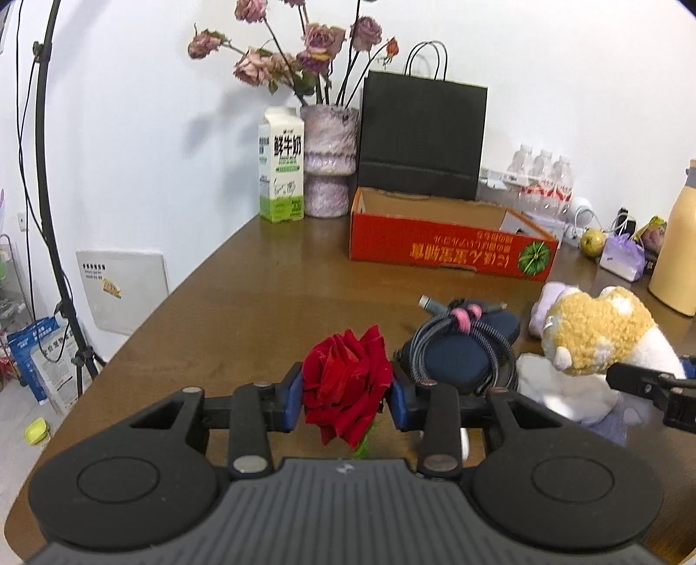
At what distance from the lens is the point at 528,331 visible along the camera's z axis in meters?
0.313

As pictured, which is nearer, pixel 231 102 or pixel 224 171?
pixel 231 102

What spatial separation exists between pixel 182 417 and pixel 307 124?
0.622 m

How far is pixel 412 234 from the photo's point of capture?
1.426 feet

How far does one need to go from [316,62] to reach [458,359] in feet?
1.696

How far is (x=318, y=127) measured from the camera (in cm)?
57.5

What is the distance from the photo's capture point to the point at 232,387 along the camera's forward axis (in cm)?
22.6

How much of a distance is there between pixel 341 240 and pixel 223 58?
0.572 m

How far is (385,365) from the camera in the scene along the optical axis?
0.129 meters

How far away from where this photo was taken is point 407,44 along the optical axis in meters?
0.580

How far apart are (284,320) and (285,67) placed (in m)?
0.517

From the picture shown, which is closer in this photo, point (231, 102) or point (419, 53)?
point (419, 53)

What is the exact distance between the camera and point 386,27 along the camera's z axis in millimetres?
562

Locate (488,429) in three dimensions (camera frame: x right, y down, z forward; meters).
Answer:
(0.043, 0.042, 0.085)

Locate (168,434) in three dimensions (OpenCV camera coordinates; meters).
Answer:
(-0.044, 0.036, 0.066)

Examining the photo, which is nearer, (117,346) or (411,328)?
(411,328)

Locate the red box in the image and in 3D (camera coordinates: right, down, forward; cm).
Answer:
(448, 247), at (14.3, -6.0, 43.8)

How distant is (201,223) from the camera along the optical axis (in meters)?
0.802
